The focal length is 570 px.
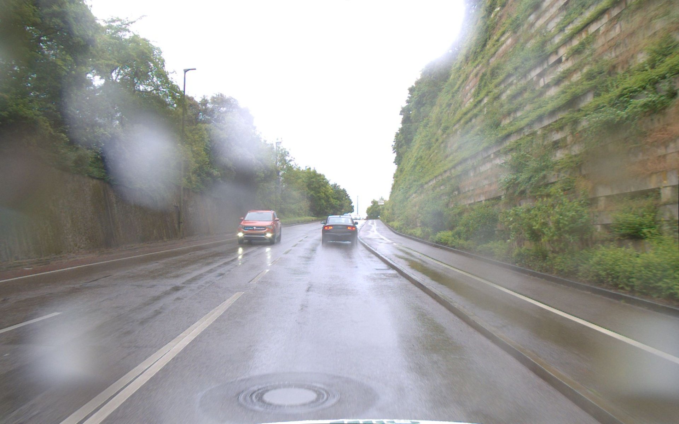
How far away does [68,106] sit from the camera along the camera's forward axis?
2179 centimetres

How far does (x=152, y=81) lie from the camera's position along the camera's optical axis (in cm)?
2834

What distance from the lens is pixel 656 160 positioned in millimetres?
11000

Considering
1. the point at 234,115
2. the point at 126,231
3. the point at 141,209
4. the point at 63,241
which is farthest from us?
the point at 234,115

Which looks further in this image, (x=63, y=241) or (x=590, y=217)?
(x=63, y=241)

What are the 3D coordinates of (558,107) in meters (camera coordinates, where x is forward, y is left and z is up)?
(16.14, -6.04, 2.74)

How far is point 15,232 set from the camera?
588 inches

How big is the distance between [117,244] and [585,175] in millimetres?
15732

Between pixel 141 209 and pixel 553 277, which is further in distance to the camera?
pixel 141 209

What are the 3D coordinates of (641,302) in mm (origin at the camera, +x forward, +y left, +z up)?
(8699, -4511, -1366)

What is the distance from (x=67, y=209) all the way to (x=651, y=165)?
16.0m

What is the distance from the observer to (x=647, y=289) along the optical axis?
29.6ft

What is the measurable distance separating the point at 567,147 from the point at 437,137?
87.4 feet

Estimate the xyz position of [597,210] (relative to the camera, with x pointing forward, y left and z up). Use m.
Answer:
(12.86, -5.68, -0.03)

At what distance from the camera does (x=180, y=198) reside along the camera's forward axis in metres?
28.7

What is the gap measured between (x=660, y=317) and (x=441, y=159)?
27150 mm

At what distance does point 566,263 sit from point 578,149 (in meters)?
4.01

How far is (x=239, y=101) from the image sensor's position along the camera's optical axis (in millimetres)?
36954

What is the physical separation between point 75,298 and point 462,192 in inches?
745

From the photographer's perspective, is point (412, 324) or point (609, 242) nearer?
point (412, 324)

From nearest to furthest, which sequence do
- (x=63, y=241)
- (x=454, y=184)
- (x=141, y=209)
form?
(x=63, y=241) → (x=141, y=209) → (x=454, y=184)

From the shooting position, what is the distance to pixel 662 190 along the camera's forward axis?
35.4 ft

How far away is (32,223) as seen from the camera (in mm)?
15780
